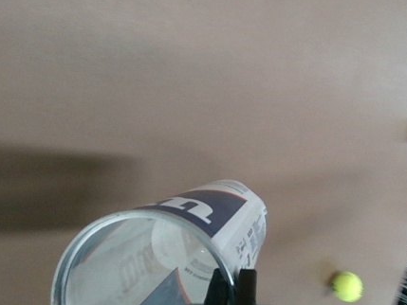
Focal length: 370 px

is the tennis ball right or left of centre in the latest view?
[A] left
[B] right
B
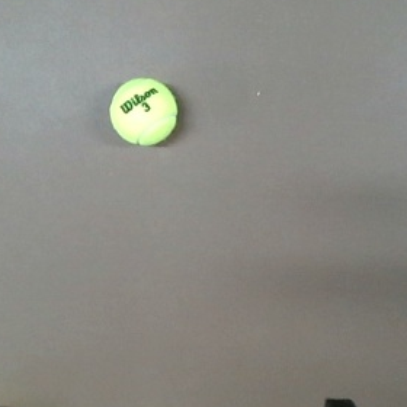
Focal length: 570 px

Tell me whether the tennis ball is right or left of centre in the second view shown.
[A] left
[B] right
A
